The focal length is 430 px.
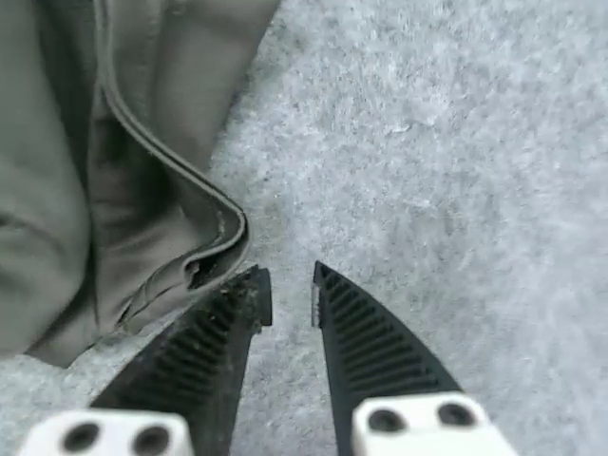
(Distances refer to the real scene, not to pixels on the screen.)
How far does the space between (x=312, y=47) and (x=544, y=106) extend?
0.111 metres

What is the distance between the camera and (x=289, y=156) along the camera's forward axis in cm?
17.0

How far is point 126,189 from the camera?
0.475 ft

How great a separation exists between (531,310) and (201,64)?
0.196 meters

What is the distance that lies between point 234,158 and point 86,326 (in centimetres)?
7.9

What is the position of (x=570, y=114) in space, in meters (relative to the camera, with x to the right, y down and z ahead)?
(0.124, -0.049, 0.198)

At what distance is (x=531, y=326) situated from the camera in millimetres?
224

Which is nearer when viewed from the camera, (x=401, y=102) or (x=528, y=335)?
(x=401, y=102)

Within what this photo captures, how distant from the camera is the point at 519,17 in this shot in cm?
18.0

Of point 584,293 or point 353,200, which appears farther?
point 584,293

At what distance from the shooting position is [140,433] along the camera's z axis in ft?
0.237

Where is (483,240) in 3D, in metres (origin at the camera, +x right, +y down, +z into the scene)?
(0.086, 0.009, 0.203)

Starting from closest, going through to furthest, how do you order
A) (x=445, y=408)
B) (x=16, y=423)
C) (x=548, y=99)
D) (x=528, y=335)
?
(x=445, y=408) → (x=16, y=423) → (x=548, y=99) → (x=528, y=335)

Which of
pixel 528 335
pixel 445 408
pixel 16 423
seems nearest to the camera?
pixel 445 408

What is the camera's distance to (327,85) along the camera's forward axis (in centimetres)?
16.7

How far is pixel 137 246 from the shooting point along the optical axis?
0.494 feet

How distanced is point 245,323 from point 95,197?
0.069m

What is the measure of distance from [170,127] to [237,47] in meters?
0.036

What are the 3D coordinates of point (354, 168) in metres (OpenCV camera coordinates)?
(0.023, -0.022, 0.179)

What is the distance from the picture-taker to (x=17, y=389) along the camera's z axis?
161 mm

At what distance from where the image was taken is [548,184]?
20.4cm

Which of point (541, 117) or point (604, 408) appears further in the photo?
point (604, 408)

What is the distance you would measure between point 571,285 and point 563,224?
0.036 m
